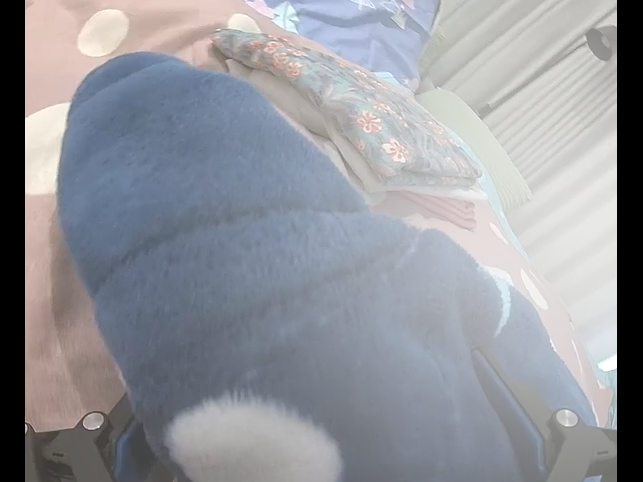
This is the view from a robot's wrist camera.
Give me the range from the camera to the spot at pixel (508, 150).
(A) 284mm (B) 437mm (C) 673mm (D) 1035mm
D
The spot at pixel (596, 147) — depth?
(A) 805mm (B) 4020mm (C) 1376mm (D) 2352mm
A
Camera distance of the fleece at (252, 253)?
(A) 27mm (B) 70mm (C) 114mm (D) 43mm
B
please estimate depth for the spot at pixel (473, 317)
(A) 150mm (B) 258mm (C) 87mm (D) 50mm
C
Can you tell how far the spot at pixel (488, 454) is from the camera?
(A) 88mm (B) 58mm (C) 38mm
B
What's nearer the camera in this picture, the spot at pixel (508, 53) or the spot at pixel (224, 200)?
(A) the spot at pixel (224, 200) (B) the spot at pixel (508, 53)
A
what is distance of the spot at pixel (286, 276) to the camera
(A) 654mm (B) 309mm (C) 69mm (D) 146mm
C
